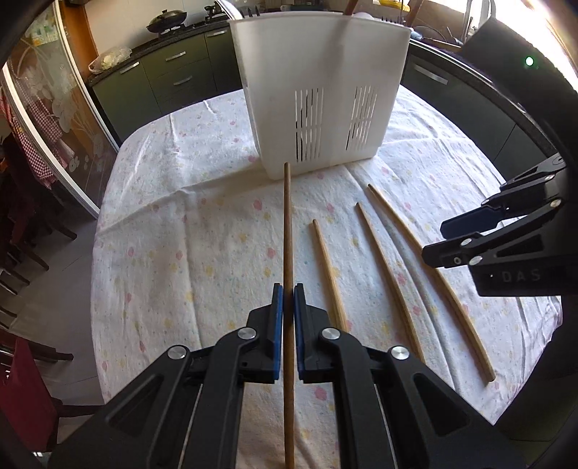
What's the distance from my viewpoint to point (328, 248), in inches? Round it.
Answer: Roughly 7in
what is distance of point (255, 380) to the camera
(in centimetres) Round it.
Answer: Roughly 7cm
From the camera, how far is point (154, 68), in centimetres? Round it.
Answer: Roughly 102cm
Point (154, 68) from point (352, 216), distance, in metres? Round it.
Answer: Roughly 1.74m
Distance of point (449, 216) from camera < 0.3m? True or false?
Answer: True
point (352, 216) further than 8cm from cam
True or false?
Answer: True
